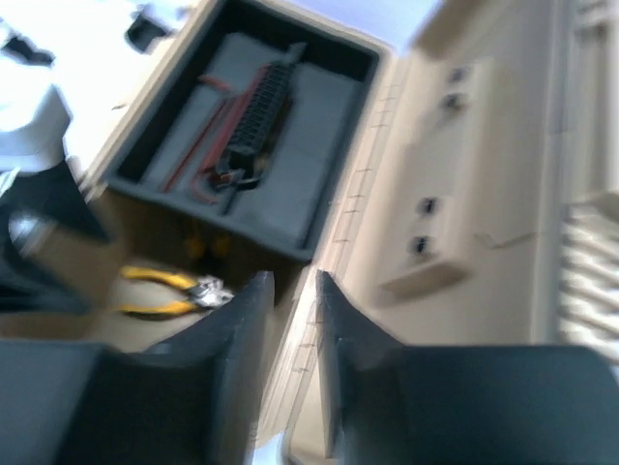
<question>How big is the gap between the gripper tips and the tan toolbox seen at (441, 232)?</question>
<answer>The Euclidean distance from the gripper fingertips to the tan toolbox seen at (441, 232) is 10.7 cm.</answer>
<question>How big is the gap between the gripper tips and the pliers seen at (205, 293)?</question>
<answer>The Euclidean distance from the gripper fingertips to the pliers seen at (205, 293) is 33.7 cm.</answer>
